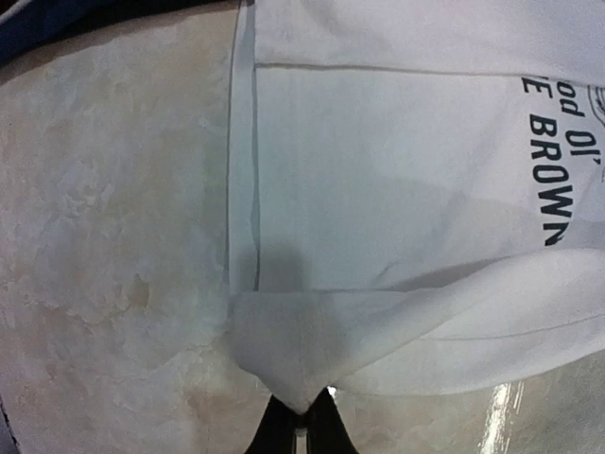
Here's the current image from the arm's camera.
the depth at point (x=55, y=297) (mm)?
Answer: 174
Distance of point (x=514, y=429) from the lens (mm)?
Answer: 170
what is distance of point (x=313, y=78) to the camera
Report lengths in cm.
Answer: 17.5
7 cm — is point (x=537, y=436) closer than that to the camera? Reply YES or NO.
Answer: NO
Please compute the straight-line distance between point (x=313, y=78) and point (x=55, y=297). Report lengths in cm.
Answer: 22.3
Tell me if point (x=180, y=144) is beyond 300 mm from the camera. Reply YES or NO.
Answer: NO
